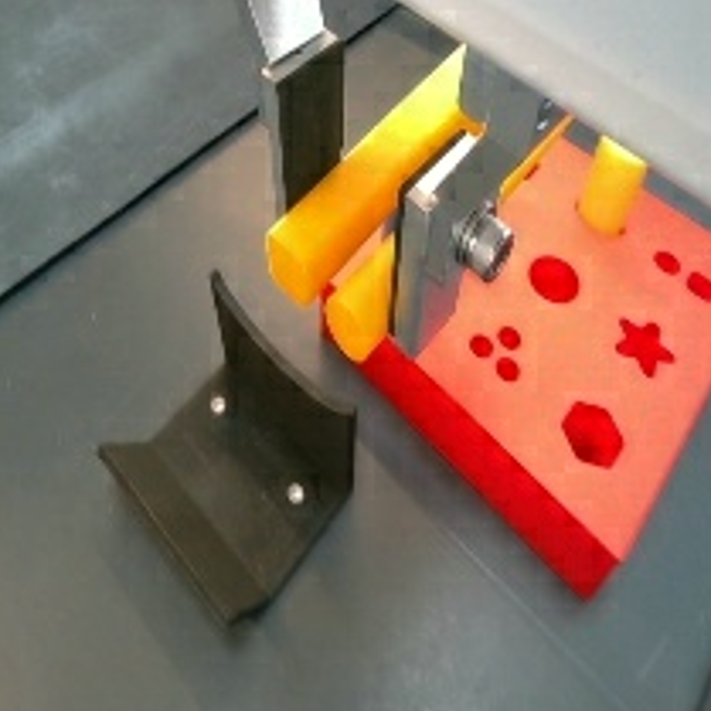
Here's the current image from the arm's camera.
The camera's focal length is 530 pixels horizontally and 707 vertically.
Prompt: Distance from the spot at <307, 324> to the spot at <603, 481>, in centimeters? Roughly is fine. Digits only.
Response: 22

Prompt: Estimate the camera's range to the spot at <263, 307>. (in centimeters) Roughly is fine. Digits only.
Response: 42

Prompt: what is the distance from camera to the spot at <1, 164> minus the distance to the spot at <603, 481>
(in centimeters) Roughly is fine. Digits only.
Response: 11

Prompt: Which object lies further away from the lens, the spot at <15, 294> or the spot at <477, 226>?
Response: spot at <15, 294>

